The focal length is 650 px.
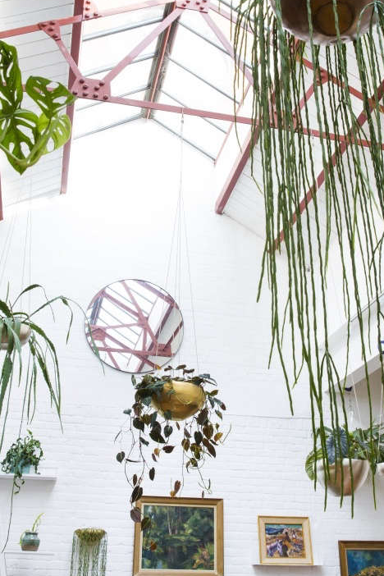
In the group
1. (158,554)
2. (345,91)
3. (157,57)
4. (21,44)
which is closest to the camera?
(345,91)

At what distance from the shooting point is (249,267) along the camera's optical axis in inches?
270

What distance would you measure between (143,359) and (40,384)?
967 millimetres

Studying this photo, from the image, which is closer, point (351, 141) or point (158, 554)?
point (351, 141)

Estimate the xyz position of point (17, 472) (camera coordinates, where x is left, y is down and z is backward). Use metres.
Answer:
(1.19, 1.25, -4.46)

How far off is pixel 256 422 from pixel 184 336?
3.45 feet

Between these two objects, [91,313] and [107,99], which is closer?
[107,99]

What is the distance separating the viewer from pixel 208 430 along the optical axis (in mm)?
3784

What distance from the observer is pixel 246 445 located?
5883mm

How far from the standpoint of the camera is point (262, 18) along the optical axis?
1036 millimetres

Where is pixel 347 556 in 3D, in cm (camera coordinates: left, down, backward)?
(-135, 233, -567)

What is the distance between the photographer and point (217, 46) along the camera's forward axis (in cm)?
572

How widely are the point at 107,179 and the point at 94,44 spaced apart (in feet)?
4.96

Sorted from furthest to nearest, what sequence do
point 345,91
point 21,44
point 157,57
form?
point 157,57
point 21,44
point 345,91

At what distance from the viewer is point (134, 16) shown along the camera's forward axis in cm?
575

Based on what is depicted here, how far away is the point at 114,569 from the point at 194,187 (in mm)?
3900

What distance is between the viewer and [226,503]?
5.65m

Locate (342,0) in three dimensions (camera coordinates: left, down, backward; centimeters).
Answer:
(-24, -45, -99)

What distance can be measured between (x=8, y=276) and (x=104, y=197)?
135 centimetres

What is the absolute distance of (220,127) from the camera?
272 inches

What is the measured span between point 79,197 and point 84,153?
53 cm

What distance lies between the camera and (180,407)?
3.21 meters
